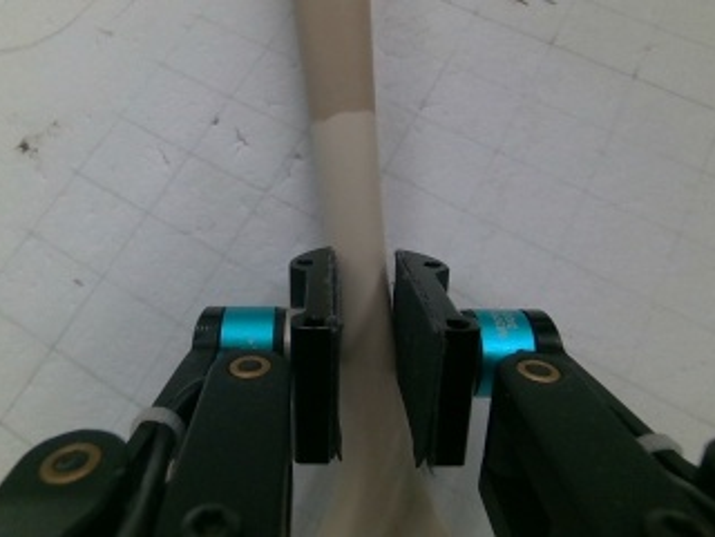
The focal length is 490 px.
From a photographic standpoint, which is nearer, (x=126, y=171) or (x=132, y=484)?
(x=132, y=484)

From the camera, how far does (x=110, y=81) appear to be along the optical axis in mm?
132

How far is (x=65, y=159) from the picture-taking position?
12.4 cm

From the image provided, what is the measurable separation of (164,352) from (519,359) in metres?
0.08

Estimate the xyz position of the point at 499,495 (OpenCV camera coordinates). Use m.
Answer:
(0.020, 0.032, 0.070)

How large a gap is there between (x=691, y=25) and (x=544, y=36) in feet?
0.14

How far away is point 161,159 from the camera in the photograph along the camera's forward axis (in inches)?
4.93

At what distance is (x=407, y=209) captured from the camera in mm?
124

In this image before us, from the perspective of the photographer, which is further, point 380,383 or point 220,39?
point 220,39

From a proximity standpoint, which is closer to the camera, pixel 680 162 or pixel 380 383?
pixel 380 383

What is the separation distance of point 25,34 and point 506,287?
15.4 centimetres

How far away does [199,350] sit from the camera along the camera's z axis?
77 millimetres

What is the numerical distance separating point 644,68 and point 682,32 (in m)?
0.02

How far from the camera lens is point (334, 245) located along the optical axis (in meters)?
0.10

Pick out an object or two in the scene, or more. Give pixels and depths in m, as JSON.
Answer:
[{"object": "handle", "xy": [347, 168], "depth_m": 0.113}]

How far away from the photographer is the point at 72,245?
0.384 feet

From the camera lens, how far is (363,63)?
122 millimetres

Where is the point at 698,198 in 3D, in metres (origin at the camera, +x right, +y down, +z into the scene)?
(0.085, -0.018, 0.128)
